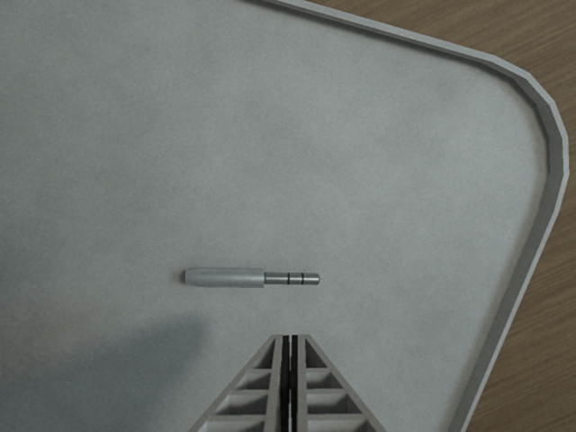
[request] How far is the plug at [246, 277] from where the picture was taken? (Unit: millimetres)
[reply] 232 millimetres.
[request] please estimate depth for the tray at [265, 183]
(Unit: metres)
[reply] 0.228 metres.
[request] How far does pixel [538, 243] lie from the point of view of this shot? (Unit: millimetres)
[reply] 245 millimetres.
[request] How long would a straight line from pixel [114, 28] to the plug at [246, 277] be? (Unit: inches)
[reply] 5.2 inches.
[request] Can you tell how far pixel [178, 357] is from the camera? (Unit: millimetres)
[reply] 253 millimetres.
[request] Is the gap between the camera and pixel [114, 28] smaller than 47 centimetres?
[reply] Yes.
